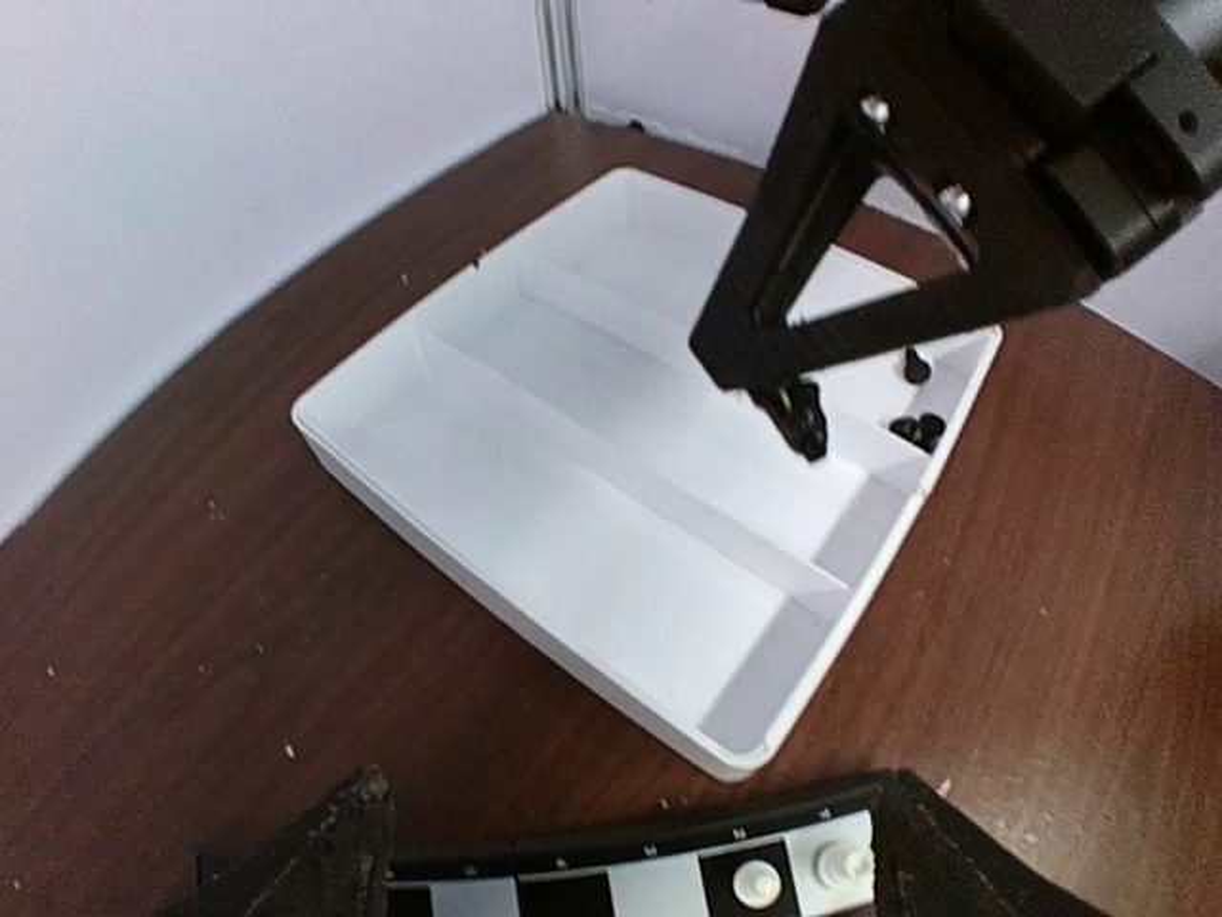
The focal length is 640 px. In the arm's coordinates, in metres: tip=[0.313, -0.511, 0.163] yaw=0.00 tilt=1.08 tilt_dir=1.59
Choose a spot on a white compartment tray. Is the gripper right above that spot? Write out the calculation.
White compartment tray: at (531, 425)
Spot straight below the gripper: (651, 860)
Offset right in the image: about -0.057 m
Offset up in the image: about 0.199 m
Image right, in the arm's axes = (cos(yaw), sin(yaw)) = (cos(0.00), sin(0.00)) = (1.000, 0.000)
Image up, in the arm's axes = (-sin(yaw), cos(yaw)) = (0.000, 1.000)
Move = offset right * image right + offset up * image up = -0.057 * (1.000, 0.000) + 0.199 * (0.000, 1.000) = (-0.057, 0.199) m
Target = tip + move = (0.313, -0.511) + (-0.057, 0.199) = (0.256, -0.312) m
Length of the move = sqrt((-0.057)^2 + 0.199^2) = 0.207 m
Lined up (within 0.02 m)? 0.207 >= 0.02, so no
